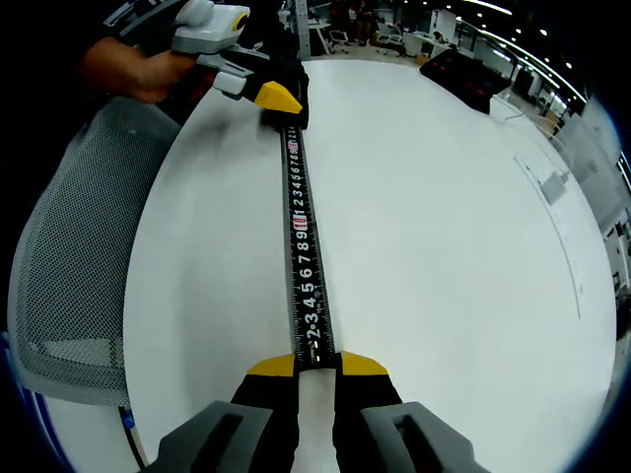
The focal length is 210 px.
Compute the depth of pixel x=200, y=332 in camera coordinates. Use inches. No need to be exact. It's 5 inches away.
In terms of distance from the camera, does pixel x=447, y=128 exceed pixel x=174, y=377? Yes or no? Yes
Camera-to-pixel x=161, y=374 range? Use inches. No need to be exact. Approximately 5 inches.
is pixel x=323, y=81 nearer to camera compared to pixel x=416, y=319
Yes or no? No
the camera and pixel x=462, y=267 less than 13 inches apart? Yes or no? Yes
I need the actual distance from pixel x=447, y=128 to pixel x=462, y=267, not the on-screen one. Use inches. No need to be exact. I'd say 9 inches.
Estimate the real-world distance between pixel x=174, y=377 and pixel x=323, y=81. Use inches. No need to be exact. About 18 inches apart.
